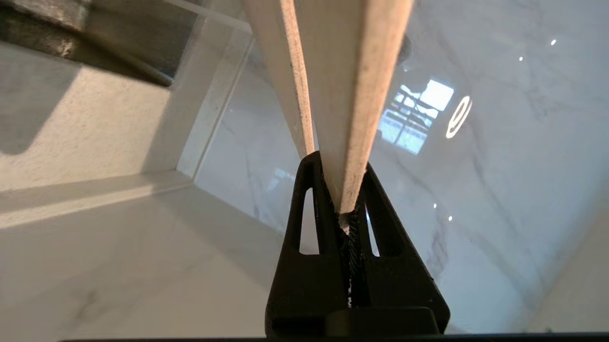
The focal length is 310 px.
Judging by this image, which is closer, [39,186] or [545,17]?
[39,186]

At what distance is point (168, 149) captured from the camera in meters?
0.571

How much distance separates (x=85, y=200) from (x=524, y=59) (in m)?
0.705

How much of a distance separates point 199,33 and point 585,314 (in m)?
0.756

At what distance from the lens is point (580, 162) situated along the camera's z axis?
0.508m

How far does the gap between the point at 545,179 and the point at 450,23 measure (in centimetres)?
31.6

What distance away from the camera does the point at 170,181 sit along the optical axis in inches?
22.24

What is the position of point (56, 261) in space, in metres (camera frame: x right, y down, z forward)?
(-0.255, 0.092, 0.309)

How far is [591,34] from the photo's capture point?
0.490 metres

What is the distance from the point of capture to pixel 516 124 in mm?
517

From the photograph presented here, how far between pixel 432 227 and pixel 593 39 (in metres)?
0.402

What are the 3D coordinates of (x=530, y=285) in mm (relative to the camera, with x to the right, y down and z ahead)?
(405, 205, 540)

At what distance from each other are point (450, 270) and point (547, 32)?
44.1 cm

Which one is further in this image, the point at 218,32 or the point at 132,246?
the point at 218,32

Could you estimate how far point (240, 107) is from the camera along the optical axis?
60.0cm

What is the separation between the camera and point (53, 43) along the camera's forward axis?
1.572 ft

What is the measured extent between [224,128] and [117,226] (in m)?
0.276

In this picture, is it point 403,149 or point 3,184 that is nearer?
point 3,184

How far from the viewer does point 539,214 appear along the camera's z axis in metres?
0.525

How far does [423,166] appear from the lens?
1.820ft

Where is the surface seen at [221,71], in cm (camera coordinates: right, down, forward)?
(-16.2, -19.1, 58.3)
